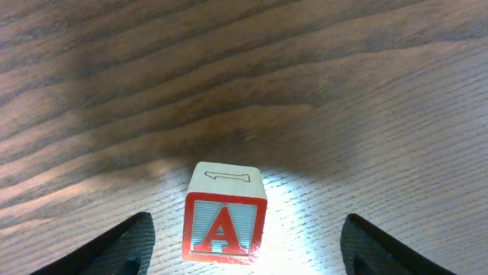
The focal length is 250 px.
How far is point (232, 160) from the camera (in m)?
0.117
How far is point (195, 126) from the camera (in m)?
0.112
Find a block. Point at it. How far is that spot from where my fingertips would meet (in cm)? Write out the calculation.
Where the fingertips would meet: pixel (243, 225), depth ≈ 9.5 cm
Block: pixel (226, 202), depth ≈ 8.8 cm
Ahead = object depth - fingertip depth = 8.8 - 9.5 = -0.7 cm
Right of the fingertips ≈ -0.6 cm
Down from the fingertips ≈ -1.1 cm
Distance = √(ahead² + right² + down²) = √((-0.7)² + (-0.6)² + (-1.1)²) = 1.4 cm
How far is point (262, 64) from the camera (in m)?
0.107
